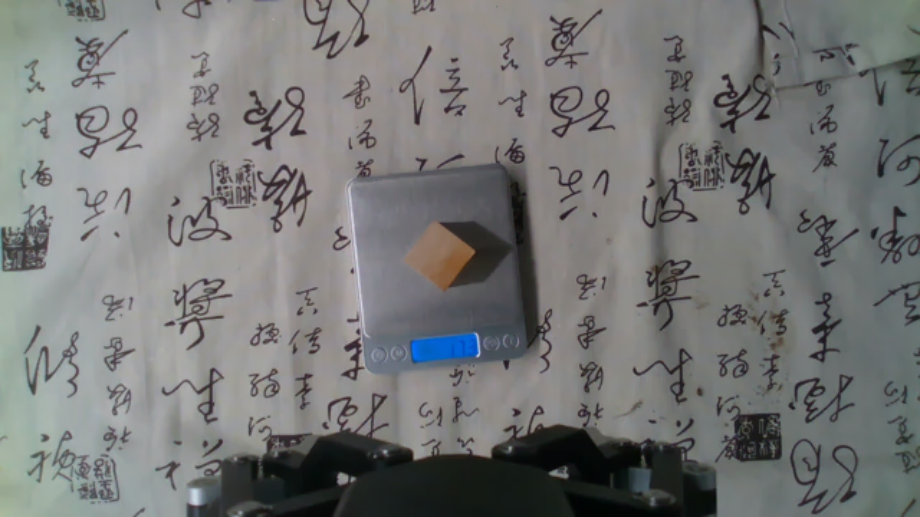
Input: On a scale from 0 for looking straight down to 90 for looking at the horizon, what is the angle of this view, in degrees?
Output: 0°
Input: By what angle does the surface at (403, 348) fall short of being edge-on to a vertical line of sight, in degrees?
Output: 87°
